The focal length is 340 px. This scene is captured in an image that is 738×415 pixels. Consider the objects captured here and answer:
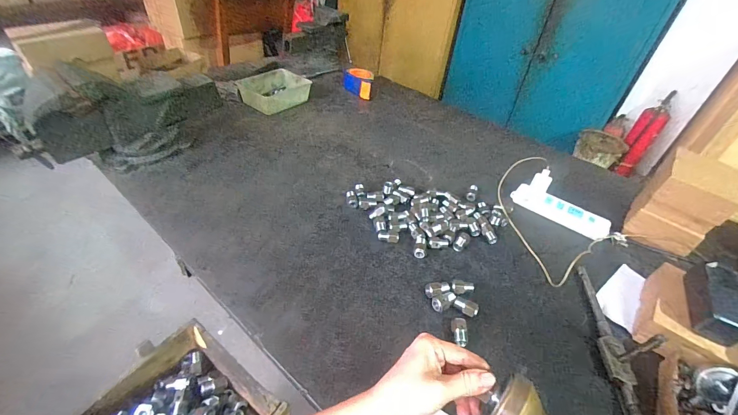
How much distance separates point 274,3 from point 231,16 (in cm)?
22.8

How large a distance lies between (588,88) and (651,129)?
44.3 cm

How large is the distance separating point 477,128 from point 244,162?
0.713 m

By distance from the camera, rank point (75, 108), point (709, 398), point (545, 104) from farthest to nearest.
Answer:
1. point (545, 104)
2. point (75, 108)
3. point (709, 398)

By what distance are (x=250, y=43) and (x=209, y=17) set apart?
25.1 cm

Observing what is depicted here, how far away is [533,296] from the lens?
63.7 cm

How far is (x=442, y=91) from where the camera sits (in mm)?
2736

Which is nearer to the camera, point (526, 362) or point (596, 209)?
point (526, 362)

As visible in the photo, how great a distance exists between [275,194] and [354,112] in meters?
0.492

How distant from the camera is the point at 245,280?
0.592m

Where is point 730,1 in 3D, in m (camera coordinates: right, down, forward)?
(1.778, -1.014, 1.663)

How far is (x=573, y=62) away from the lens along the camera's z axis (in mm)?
2129

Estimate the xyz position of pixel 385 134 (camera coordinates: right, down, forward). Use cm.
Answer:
(4.9, -22.2, 103.1)

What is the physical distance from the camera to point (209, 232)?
659 mm

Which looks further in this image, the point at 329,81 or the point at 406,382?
the point at 329,81

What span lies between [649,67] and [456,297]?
2.363 m

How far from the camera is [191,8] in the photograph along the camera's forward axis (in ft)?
4.356

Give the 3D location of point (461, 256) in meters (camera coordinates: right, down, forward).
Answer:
(0.188, 0.101, 0.690)

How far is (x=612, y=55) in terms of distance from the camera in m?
1.971

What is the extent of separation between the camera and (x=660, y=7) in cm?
170.5

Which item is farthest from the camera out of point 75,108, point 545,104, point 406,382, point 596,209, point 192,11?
point 545,104

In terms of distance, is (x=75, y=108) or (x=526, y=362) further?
(x=75, y=108)

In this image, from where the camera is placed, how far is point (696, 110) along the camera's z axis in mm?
1966
